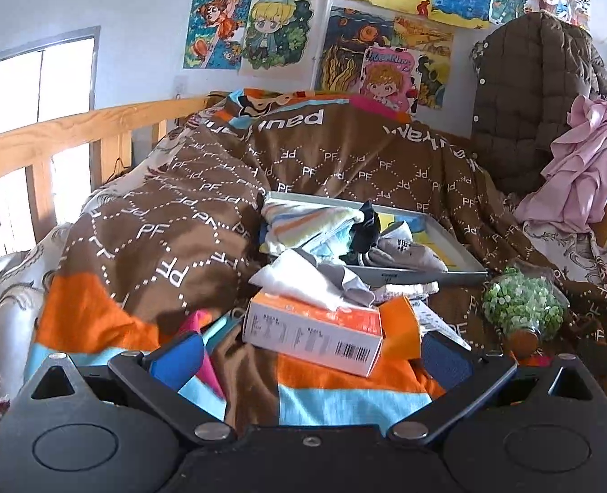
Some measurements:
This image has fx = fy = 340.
<question>The wooden rail at pixel <61, 131> is how far from point <355, 290>?</question>
<answer>Just about 19.1 inches.</answer>
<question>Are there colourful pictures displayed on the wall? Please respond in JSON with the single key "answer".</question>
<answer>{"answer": "yes"}</answer>
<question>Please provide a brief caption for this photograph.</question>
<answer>Assorted items on a patterned bed cover</answer>
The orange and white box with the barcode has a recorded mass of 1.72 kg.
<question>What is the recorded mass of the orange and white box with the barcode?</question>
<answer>The recorded mass of the orange and white box is 1.72 kg.</answer>
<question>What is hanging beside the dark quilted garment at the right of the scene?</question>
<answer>A pink fabric item is hanging beside the dark quilted garment.</answer>
<question>depth of the wooden rail at pixel <61, 131></question>
<answer>It's roughly 15.6 inches from the lens.</answer>
